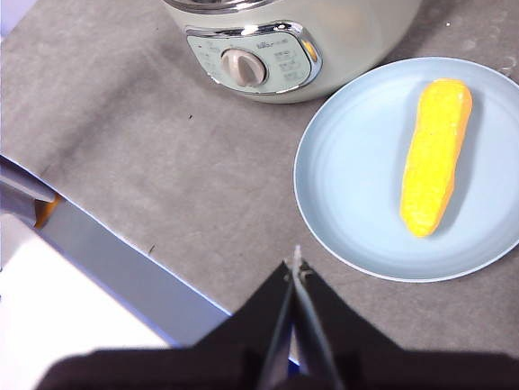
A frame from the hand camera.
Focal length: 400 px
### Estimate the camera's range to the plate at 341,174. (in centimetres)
Around 36.6 centimetres

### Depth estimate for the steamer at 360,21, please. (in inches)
Around 13.1 inches

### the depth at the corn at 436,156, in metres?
Around 0.307 metres

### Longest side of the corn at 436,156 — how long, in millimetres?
Around 130 millimetres

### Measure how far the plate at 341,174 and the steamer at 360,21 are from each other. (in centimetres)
Around 12.8 centimetres

